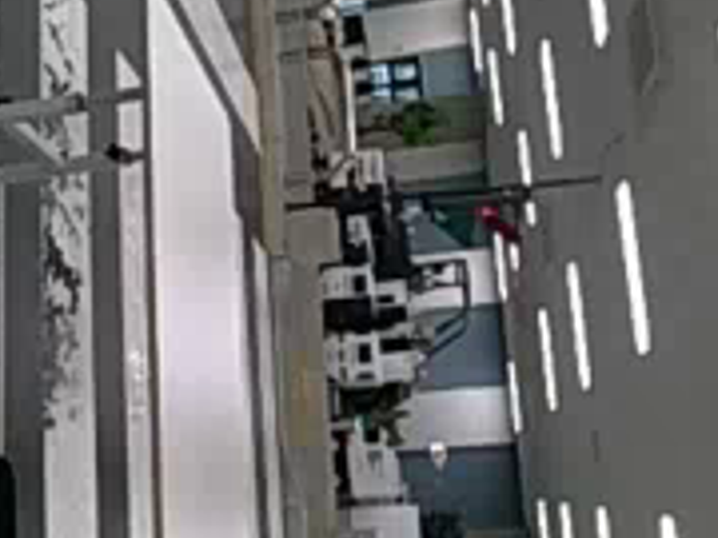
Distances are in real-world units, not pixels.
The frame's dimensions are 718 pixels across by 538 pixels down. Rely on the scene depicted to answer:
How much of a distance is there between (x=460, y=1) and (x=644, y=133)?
171.95 inches

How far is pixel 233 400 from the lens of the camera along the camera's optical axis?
1.693m

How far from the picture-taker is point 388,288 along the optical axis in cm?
971.7

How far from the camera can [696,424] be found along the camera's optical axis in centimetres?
543.7

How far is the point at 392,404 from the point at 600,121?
389.9cm

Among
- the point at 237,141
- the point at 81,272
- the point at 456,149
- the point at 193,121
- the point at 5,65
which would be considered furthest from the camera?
the point at 456,149

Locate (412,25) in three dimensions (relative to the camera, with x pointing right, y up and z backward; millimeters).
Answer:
(534, 2657, -10029)

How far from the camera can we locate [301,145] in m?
7.818

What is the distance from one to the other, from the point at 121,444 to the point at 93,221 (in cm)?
82.6

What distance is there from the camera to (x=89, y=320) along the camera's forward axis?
2.899 m

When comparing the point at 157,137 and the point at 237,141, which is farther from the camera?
the point at 237,141

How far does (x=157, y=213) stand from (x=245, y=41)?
5596 mm

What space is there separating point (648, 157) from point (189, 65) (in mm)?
4914

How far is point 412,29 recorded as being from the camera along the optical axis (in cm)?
1003.7

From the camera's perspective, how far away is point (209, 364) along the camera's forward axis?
5.081ft

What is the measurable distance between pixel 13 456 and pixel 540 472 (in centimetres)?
896.3

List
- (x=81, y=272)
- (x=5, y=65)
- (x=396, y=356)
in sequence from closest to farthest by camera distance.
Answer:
(x=5, y=65) → (x=81, y=272) → (x=396, y=356)

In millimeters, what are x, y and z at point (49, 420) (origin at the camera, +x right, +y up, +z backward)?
(-926, -452, -2470)

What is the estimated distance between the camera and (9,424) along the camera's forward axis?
2.207 m

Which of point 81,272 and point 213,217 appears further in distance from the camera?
point 81,272

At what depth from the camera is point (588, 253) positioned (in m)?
7.860

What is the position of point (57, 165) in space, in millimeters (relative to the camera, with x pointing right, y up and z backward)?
(-654, 228, -1831)

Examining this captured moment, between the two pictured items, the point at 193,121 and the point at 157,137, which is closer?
the point at 157,137
